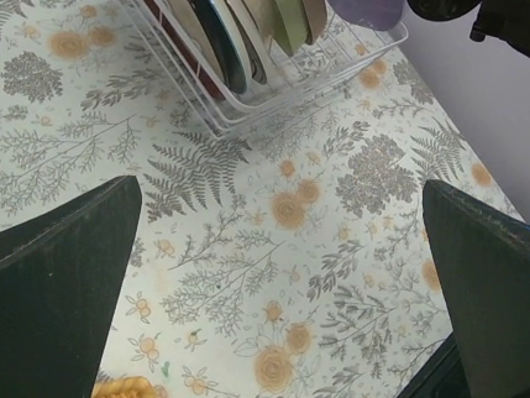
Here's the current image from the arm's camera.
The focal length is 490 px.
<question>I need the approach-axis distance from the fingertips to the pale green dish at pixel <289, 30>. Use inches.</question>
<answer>Around 13.0 inches forward.</answer>
